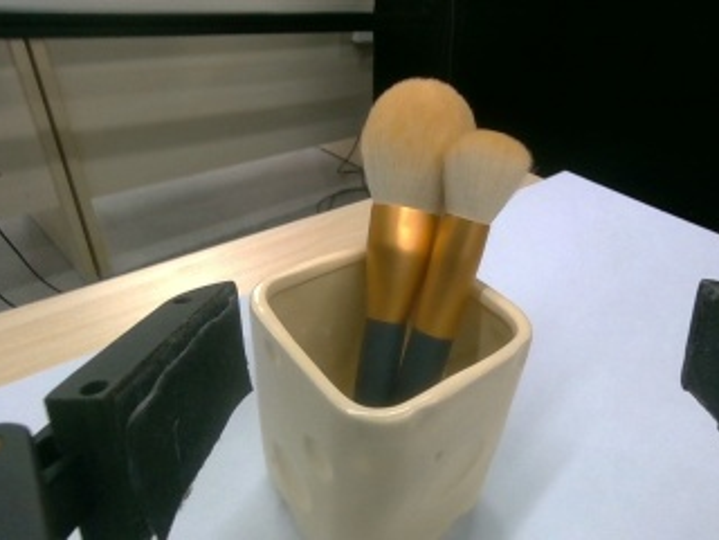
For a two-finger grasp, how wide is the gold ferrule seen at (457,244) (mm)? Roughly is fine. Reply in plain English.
To fit around the gold ferrule seen at (457,244), the fingers should spread 18 mm.
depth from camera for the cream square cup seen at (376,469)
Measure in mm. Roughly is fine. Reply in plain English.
In camera coordinates, the cream square cup seen at (376,469) has a depth of 144 mm.
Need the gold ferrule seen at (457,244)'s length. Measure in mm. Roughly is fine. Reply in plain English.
Measured along its longest side, the gold ferrule seen at (457,244) is about 45 mm.
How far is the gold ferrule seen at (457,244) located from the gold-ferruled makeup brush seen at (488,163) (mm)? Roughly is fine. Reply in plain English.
Between the gold ferrule seen at (457,244) and the gold-ferruled makeup brush seen at (488,163), the distance is 31 mm.
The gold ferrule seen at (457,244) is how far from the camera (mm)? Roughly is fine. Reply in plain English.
The camera's distance to the gold ferrule seen at (457,244) comes out to 178 mm.
